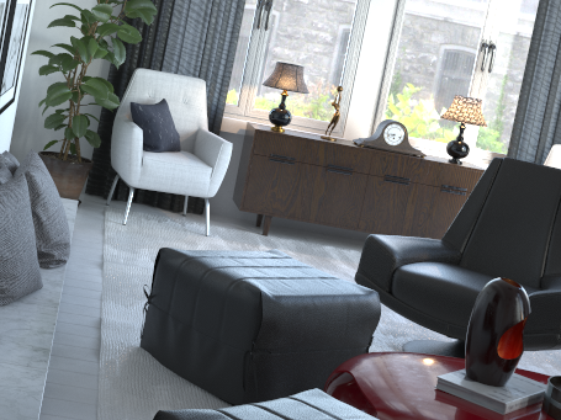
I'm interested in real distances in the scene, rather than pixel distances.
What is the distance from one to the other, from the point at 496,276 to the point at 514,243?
16 centimetres

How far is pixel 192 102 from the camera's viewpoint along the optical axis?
20.9 ft

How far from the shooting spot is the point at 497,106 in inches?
274

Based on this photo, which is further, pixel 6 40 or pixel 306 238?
pixel 306 238

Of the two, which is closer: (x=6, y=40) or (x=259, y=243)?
(x=6, y=40)

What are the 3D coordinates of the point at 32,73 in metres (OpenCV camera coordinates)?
(-1.49, -0.82, 6.46)

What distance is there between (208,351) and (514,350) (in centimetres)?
95

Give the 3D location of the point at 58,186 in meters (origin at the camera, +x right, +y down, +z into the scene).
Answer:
(-1.23, -0.13, 5.98)

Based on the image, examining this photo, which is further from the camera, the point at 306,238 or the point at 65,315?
the point at 306,238

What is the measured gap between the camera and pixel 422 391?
2964 mm

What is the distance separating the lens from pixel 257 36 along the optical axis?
662cm

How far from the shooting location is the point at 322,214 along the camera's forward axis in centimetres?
638

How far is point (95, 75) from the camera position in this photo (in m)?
6.52

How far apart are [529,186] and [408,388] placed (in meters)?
1.95

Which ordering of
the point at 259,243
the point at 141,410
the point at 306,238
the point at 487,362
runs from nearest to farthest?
the point at 487,362, the point at 141,410, the point at 259,243, the point at 306,238

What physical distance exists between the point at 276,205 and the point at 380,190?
608mm

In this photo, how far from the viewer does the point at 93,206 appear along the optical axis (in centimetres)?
623

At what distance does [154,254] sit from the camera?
17.4ft

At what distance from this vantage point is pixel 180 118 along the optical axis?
6.35 meters

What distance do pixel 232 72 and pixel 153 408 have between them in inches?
145

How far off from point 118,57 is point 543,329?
2834mm

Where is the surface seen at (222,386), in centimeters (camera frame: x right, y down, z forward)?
(-18, 54, 345)

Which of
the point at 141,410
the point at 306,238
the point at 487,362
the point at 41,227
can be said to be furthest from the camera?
the point at 306,238
